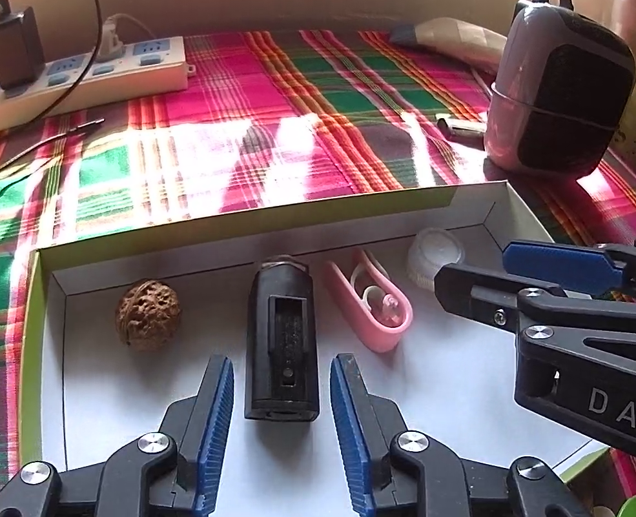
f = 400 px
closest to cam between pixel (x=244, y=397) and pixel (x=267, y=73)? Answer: Pixel (x=244, y=397) is closest.
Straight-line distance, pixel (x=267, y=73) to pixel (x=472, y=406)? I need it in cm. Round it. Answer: It comes to 31cm.
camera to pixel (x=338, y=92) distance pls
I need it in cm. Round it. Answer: Roughly 32cm from the viewpoint.
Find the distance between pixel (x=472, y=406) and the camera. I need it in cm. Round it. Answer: 16cm, roughly.
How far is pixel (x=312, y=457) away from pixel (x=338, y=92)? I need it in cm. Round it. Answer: Just about 29cm.
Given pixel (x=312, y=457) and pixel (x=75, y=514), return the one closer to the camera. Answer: Looks like pixel (x=75, y=514).
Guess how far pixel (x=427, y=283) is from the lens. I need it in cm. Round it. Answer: Looks like 19cm.
